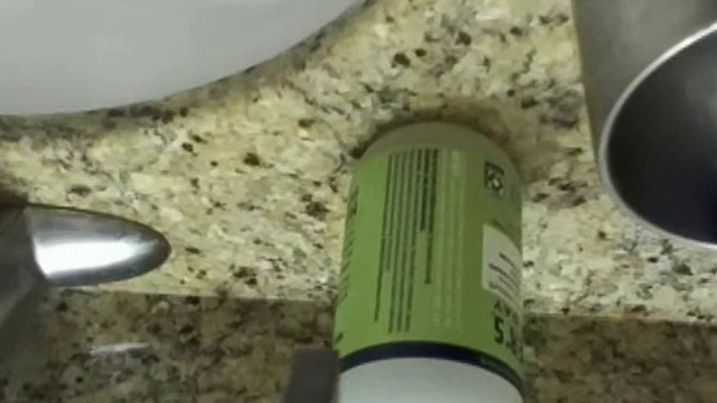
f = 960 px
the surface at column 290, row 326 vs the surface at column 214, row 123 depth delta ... 9.4 cm
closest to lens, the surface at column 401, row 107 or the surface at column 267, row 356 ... The surface at column 401, row 107
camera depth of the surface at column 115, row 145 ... 41.4 cm
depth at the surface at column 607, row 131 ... 21.5 cm
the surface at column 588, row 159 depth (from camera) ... 40.2 cm
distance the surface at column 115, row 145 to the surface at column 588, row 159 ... 19.9 cm
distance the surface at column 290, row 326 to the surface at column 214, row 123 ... 13.6 cm
